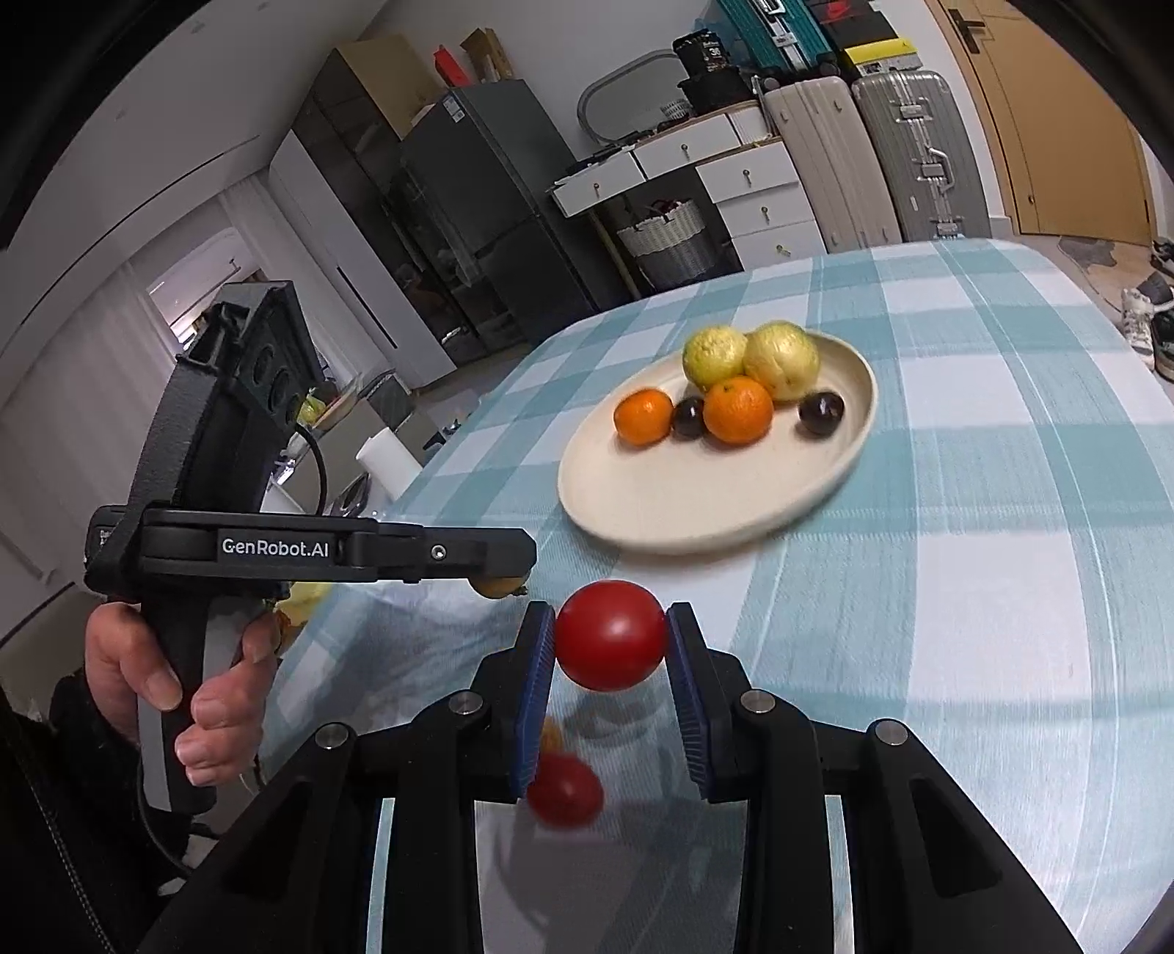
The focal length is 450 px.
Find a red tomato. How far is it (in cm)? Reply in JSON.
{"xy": [609, 630], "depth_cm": 10.9}
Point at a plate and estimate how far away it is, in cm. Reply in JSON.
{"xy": [703, 494], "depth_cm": 24.8}
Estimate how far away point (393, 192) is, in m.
2.264
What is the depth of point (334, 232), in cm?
257.5
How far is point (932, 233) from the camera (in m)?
1.116
